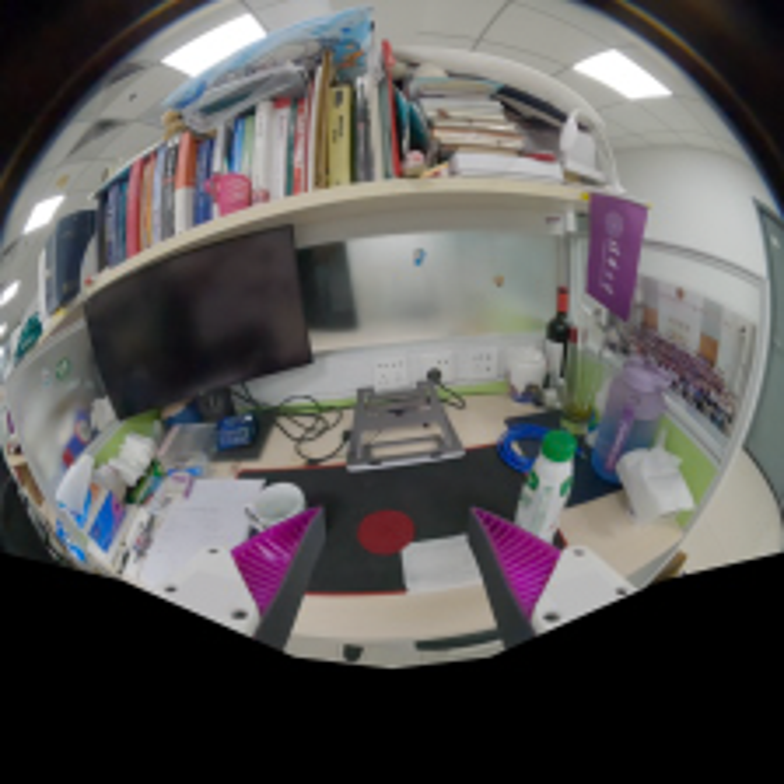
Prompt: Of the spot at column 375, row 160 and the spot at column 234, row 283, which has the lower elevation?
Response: The spot at column 234, row 283.

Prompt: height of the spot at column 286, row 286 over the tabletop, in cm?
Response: Approx. 33.3 cm.

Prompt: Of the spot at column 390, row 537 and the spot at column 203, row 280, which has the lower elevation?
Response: The spot at column 390, row 537.

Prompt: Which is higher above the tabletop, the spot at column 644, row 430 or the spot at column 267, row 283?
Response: The spot at column 267, row 283.

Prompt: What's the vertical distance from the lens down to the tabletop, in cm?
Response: Approx. 40.1 cm.

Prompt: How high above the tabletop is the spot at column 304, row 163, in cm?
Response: Approx. 57.7 cm.

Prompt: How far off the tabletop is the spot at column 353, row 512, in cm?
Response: Approx. 0.0 cm.

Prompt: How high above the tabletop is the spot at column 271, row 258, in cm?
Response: Approx. 39.9 cm.

